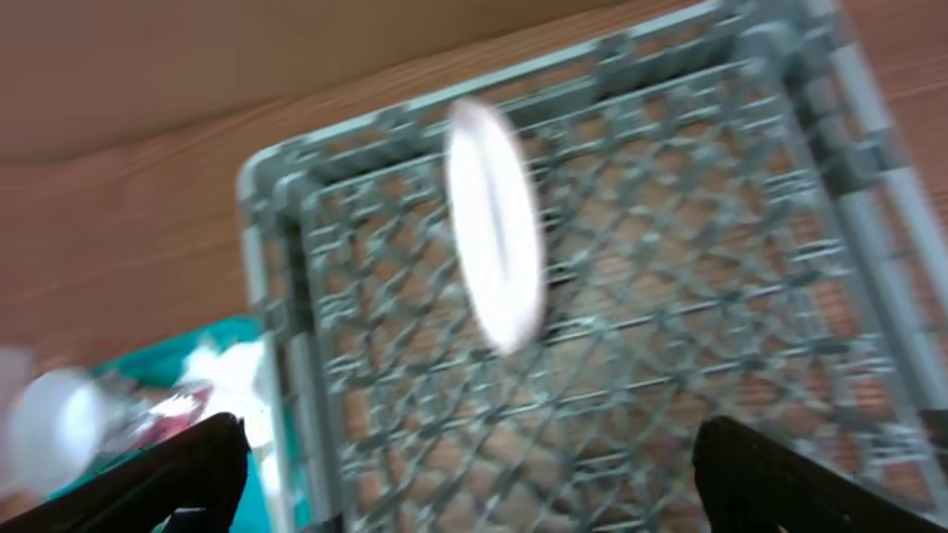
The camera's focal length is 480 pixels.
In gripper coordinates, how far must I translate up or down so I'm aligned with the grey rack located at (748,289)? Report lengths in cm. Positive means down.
11.6
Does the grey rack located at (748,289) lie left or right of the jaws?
right
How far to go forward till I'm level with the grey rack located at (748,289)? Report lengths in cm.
28.9
